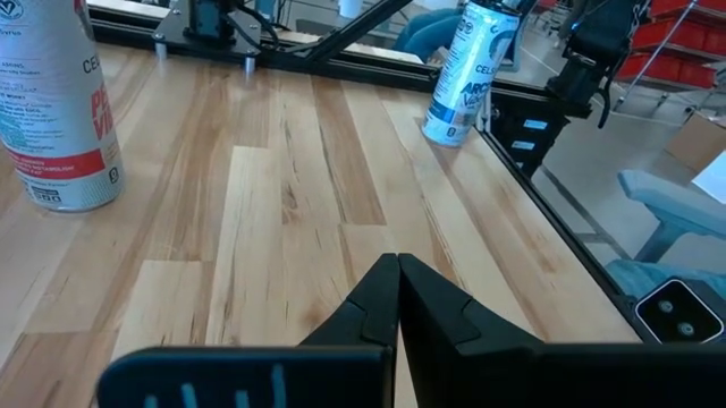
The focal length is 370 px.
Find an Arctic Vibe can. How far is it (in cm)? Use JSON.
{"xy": [490, 20], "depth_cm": 36.1}
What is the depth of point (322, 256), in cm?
27.2
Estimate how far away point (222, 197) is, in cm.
29.5
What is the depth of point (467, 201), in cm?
37.3
